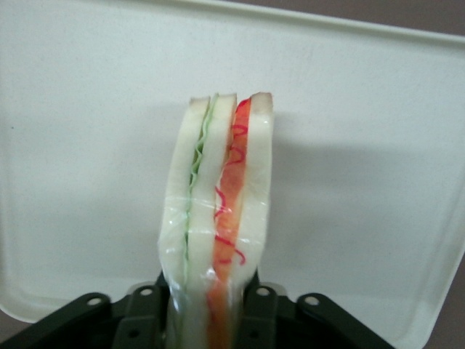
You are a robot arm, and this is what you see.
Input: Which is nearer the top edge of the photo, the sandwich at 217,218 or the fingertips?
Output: the sandwich at 217,218
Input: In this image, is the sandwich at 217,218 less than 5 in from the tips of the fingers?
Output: yes
